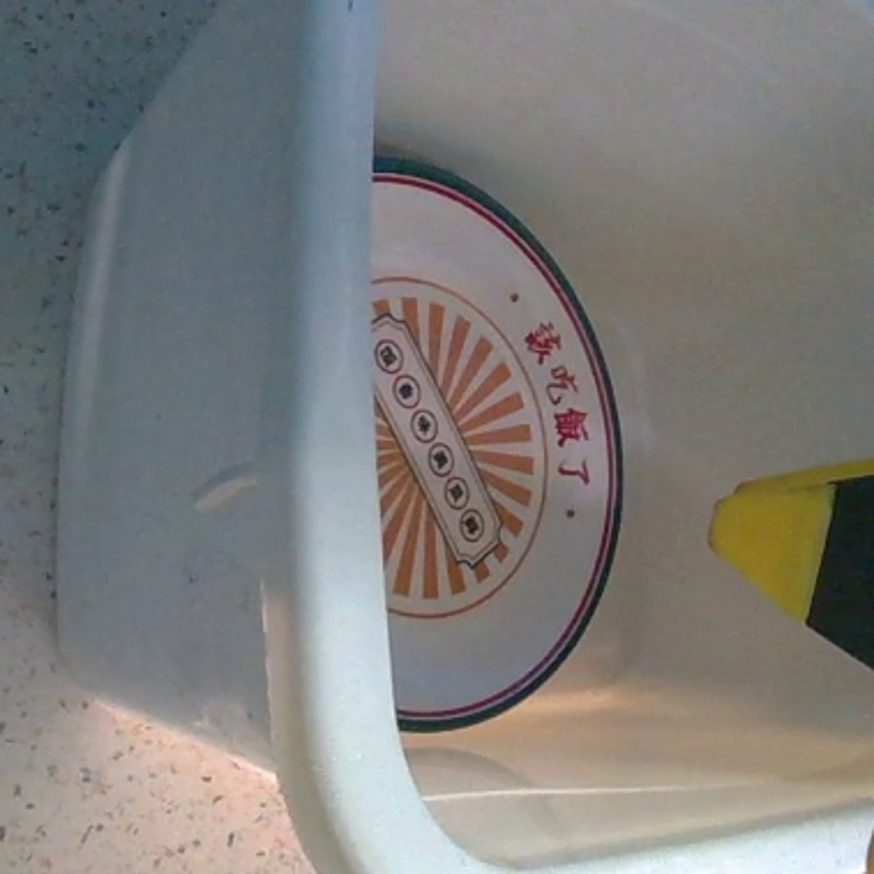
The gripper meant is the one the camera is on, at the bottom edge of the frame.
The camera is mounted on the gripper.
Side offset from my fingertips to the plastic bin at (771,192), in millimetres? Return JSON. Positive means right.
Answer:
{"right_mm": 129}
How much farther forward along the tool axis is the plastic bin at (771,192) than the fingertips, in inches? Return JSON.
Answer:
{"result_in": 11.2}
